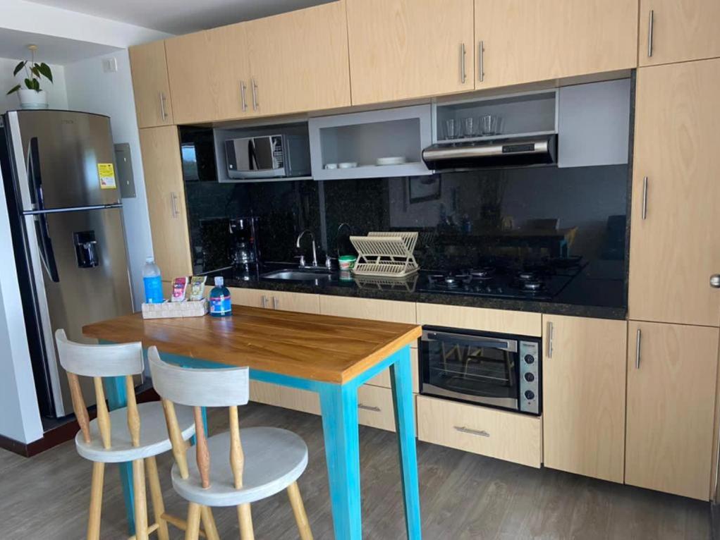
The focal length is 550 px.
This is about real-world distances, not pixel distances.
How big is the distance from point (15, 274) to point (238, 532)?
187cm

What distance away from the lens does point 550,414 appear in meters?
2.43

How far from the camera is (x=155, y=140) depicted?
3491 millimetres

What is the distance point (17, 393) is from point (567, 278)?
9.78 ft

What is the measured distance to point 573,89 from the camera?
97.9 inches

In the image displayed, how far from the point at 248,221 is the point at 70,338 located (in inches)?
54.4

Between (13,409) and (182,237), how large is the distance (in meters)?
1.34

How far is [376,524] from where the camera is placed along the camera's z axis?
7.50 ft

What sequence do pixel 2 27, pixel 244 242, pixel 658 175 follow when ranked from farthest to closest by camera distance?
pixel 244 242 > pixel 2 27 > pixel 658 175

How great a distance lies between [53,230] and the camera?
3.11m

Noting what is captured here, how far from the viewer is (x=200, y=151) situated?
141 inches

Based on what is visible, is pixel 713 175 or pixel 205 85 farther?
pixel 205 85

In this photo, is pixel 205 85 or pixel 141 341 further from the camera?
pixel 205 85

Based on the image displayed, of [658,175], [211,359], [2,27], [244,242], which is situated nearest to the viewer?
[211,359]

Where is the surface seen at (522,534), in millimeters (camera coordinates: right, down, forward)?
(645, 1050, 2170)

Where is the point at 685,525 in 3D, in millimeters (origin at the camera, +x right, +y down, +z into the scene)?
(1296, 1017, 2171)

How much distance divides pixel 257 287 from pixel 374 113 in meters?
1.21

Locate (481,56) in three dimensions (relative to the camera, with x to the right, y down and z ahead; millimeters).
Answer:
(544, -952, 2435)

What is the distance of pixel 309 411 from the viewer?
3170mm

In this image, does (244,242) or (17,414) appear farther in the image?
(244,242)

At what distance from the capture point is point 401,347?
1.87 metres

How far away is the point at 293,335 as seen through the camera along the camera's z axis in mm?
1930

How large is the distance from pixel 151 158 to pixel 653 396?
3119 mm
